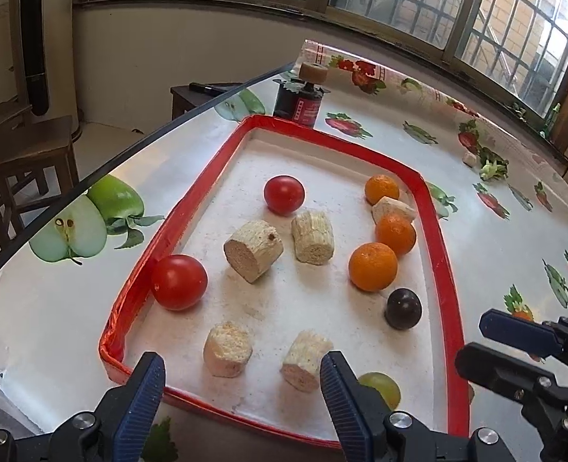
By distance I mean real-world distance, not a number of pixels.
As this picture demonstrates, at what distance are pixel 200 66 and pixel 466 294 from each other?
1584 mm

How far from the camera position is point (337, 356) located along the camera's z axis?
0.361 ft

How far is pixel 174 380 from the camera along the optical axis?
5.65 inches

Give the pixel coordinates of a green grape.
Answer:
(384, 384)

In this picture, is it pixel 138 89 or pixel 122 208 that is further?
pixel 138 89

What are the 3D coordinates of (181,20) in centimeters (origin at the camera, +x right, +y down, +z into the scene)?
(-46.3, -108.2, 128.5)

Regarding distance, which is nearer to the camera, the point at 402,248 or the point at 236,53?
the point at 402,248

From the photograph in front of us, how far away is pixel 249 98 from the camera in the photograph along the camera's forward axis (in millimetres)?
400

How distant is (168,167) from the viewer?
0.851 ft

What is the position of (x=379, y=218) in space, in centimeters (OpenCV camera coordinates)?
(8.7, -1.3, 28.0)

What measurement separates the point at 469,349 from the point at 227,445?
126mm

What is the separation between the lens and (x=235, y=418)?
0.114m

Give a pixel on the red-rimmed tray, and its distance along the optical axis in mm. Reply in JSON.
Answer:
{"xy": [443, 267], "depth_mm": 238}

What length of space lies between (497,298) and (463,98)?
49.82 inches

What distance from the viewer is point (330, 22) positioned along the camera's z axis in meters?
1.158

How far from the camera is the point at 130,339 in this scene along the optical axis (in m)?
0.152

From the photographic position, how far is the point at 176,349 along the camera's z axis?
15.6 cm

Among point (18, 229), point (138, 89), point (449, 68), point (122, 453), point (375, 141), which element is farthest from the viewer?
point (138, 89)

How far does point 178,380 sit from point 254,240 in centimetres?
9.0
